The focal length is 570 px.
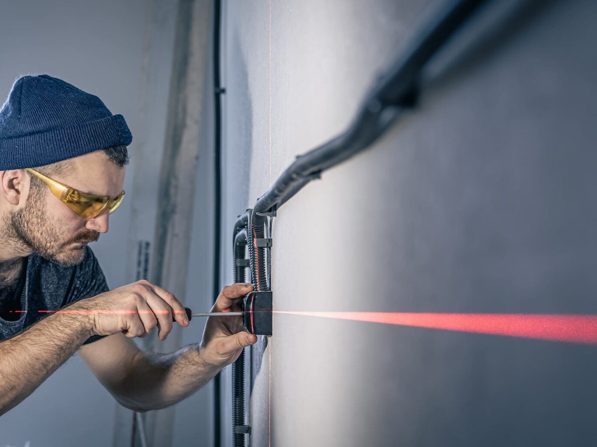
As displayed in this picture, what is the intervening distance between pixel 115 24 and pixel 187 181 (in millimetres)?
722

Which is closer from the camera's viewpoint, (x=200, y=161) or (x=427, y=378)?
(x=427, y=378)

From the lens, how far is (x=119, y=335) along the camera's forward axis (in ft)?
4.55

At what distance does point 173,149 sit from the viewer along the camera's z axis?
2.20 meters

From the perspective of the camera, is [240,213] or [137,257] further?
[137,257]

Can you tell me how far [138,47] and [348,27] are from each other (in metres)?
1.92

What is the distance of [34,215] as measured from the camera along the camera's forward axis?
1182 mm

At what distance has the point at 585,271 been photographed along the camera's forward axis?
25 cm

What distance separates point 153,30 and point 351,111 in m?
1.94

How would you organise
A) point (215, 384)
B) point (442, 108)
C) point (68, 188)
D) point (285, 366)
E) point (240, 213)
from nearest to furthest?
point (442, 108) → point (285, 366) → point (68, 188) → point (240, 213) → point (215, 384)

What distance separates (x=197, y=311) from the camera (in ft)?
7.17

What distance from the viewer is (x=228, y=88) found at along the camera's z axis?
79.7 inches

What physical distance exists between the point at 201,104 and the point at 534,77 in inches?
80.1

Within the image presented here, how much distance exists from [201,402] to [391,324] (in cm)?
186

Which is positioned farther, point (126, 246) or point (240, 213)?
point (126, 246)

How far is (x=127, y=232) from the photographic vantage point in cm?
219

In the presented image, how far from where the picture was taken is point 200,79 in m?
2.22

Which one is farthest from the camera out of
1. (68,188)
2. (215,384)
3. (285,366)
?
(215,384)

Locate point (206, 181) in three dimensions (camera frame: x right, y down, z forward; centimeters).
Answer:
(-37, -17, 225)

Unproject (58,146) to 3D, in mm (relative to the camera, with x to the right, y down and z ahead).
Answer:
(-496, -160, 1138)

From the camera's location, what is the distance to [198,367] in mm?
1264

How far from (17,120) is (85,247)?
13.3 inches

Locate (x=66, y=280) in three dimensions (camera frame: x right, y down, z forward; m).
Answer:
(-0.59, 0.15, 1.39)
